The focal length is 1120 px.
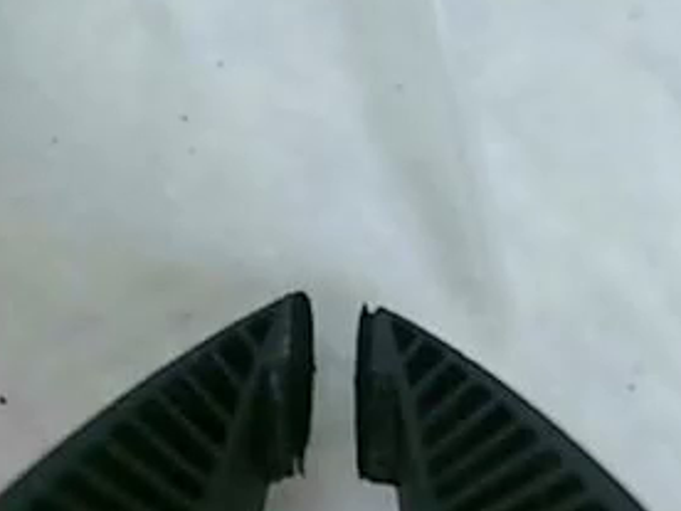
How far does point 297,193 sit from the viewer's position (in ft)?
0.445

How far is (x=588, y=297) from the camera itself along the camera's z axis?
13.3 centimetres

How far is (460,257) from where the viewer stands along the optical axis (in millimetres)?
135

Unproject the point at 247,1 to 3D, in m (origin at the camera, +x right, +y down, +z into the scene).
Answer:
(-0.011, -0.030, 0.130)

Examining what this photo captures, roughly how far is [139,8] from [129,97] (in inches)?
0.43

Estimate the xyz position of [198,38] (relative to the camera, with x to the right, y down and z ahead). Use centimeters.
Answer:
(-1.7, -2.6, 13.3)

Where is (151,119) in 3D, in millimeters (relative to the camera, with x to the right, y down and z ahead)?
(-23, -17, 136)

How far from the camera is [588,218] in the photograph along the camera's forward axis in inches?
5.16

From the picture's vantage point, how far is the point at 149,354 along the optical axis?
144 millimetres

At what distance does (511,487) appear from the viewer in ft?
0.340

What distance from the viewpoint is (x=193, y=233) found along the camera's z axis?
13.9 centimetres

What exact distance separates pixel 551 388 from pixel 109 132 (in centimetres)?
6.3

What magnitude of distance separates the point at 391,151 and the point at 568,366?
0.111 feet

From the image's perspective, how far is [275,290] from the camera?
0.457 ft

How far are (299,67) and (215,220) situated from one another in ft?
0.072

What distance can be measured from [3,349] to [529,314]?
0.223ft

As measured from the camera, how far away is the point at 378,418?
0.121 m

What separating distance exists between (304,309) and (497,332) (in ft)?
0.079
